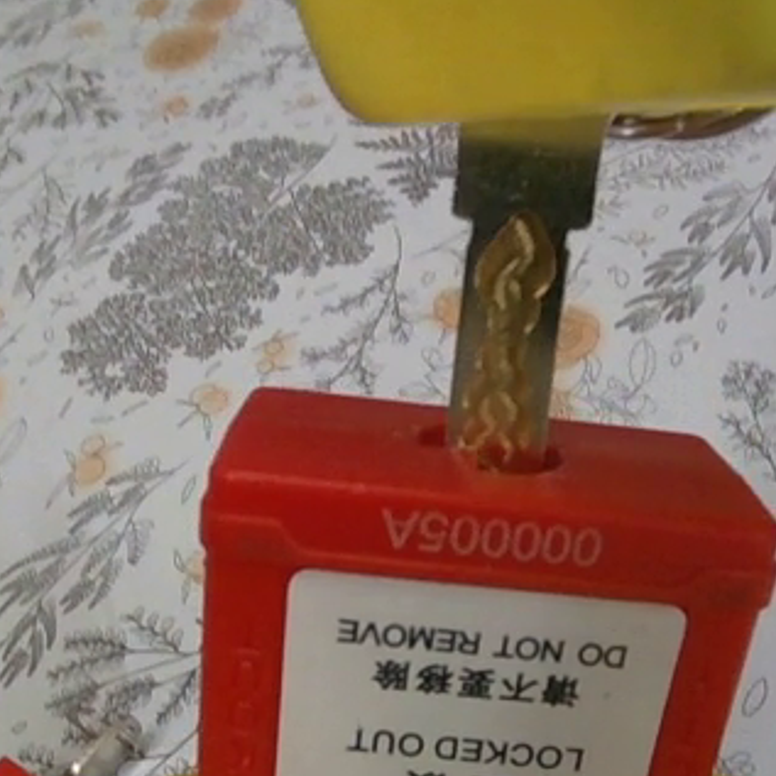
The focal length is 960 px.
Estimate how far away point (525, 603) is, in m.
0.062
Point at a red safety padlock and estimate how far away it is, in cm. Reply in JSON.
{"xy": [473, 669], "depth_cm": 6.4}
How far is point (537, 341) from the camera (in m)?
0.065
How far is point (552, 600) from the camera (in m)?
0.062
